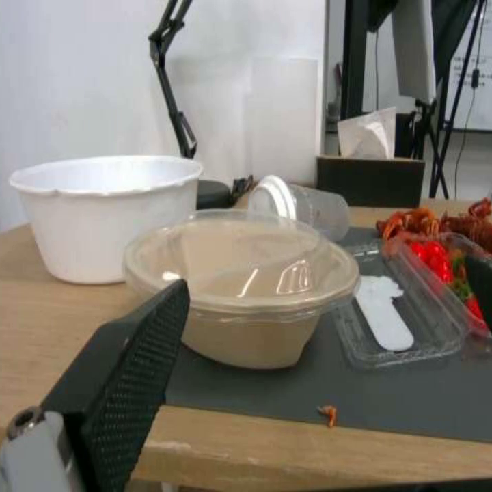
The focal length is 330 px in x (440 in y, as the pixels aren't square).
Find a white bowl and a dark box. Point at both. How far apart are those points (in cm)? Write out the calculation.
White bowl: pixel (86, 206), depth: about 35.4 cm
Dark box: pixel (369, 182), depth: about 70.0 cm
Gap across the image: about 38.5 cm
Depth gap = 70.0 - 35.4 = 34.6 cm
Total distance = sqrt(gap across the image^2 + depth gap^2) = sqrt(38.5^2 + 34.6^2) = 51.8 cm
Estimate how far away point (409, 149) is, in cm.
219.9
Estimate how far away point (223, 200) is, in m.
0.678
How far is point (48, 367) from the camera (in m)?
0.279
